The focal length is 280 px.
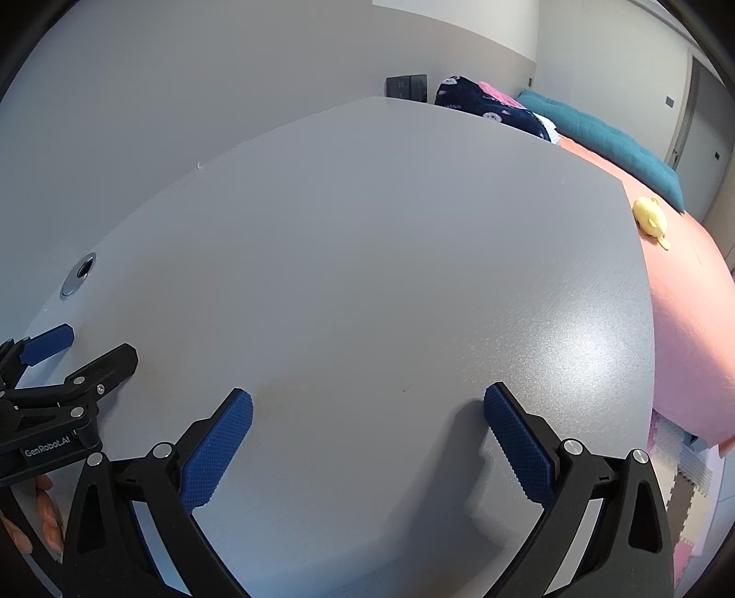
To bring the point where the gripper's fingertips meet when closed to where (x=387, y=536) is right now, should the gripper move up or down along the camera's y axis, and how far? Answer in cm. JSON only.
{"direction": "down", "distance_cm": 4.7}

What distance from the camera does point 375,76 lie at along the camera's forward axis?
1.391 feet

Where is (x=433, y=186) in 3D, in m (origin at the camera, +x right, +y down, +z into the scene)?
(0.054, -0.101, 0.210)

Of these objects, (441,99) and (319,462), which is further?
(441,99)

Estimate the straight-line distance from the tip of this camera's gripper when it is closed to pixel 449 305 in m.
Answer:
0.058

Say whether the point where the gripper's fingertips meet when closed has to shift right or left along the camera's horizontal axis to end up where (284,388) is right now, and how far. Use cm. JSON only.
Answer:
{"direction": "left", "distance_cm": 3.7}

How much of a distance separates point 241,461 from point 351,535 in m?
0.053

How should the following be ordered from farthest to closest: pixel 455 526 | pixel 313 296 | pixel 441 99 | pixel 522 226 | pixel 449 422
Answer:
pixel 441 99 → pixel 522 226 → pixel 313 296 → pixel 449 422 → pixel 455 526

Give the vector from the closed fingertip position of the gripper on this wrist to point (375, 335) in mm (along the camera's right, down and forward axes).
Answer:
(2, -25, 2)

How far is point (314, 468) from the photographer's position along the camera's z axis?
0.096 metres

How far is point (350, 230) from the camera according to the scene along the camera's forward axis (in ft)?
0.579

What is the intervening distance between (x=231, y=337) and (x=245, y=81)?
0.359 m

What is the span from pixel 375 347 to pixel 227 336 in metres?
0.076

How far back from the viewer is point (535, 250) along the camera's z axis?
166 millimetres

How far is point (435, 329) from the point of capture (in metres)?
0.132

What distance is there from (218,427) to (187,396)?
0.051m

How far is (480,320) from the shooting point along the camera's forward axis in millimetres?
134

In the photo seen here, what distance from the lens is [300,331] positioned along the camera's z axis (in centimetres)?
13.3

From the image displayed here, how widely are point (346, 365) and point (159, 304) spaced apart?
5.10 inches

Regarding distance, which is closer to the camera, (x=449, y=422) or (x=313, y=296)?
(x=449, y=422)

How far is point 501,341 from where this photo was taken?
0.416 ft

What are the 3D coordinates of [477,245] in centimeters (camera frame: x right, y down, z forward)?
(7.0, -4.1, 16.6)

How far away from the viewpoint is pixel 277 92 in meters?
0.308

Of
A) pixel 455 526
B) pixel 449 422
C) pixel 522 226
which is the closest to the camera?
pixel 455 526

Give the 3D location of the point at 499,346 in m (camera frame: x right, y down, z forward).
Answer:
(0.064, 0.017, 0.125)

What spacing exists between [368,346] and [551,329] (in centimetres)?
10.0
